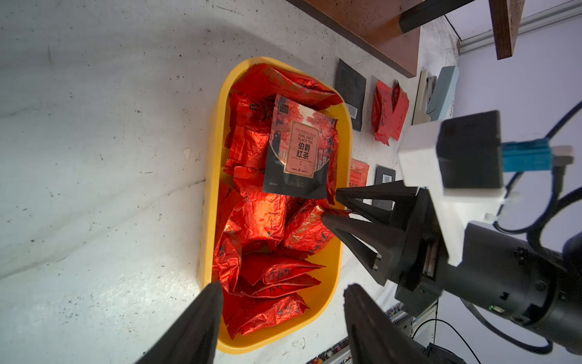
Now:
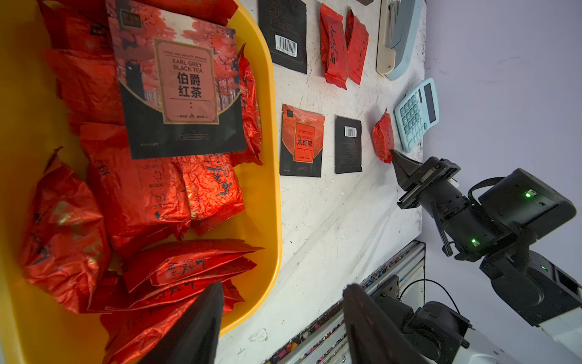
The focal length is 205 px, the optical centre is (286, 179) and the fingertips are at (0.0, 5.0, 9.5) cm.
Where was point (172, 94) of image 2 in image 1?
[293, 155]
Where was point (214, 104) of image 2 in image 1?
[313, 164]
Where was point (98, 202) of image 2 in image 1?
[240, 219]
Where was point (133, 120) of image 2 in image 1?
[269, 167]
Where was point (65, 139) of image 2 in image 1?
[220, 175]
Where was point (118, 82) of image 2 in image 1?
[268, 143]
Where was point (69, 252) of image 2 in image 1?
[232, 251]
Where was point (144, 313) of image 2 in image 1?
[253, 301]
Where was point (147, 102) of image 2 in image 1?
[279, 158]
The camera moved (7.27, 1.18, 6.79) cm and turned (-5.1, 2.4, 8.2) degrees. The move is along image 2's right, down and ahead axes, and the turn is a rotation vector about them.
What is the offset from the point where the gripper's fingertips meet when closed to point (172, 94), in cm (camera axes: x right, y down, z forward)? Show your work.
In image 1: (293, 155)
Lens distortion: small
With the camera's turn undone = (293, 155) rotated by (5.1, -2.4, -8.2) degrees = (280, 136)
Disparity in x = 280 - 172 = 108 px
Pixels from centre = 280 - 286 = -6 px
Depth = (focal length * move right - pixels from centre * move ahead) / disparity = (205 * 7.27 - (-6) * 6.79) / 108 = (1490.35 - (-40.74)) / 108 = 1531.09 / 108 = 14.2 cm
Right of the camera ≈ -7.9 cm
Down from the camera ≈ -5.5 cm
Offset = (right, down, depth) - fingertips = (-7.9, -5.5, 14.2) - (0.0, 5.0, 9.5) = (-7.9, -10.5, 4.7) cm
Between the fingers? no
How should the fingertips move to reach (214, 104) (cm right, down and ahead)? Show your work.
In image 1: (313, 164)
Lens distortion: small
With the camera's turn undone = (313, 164) rotated by (5.1, -2.4, -8.2) degrees = (301, 143)
Disparity in x = 301 - 214 = 87 px
Pixels from centre = 301 - 286 = 15 px
Depth = (focal length * move right - pixels from centre * move ahead) / disparity = (205 * 7.27 - 15 * 6.79) / 87 = (1490.35 - 101.85) / 87 = 1388.5 / 87 = 16.0 cm
Right of the camera ≈ -5.6 cm
Down from the camera ≈ -5.5 cm
Offset = (right, down, depth) - fingertips = (-5.6, -5.5, 16.0) - (0.0, 5.0, 9.5) = (-5.6, -10.5, 6.5) cm
Between the fingers? no
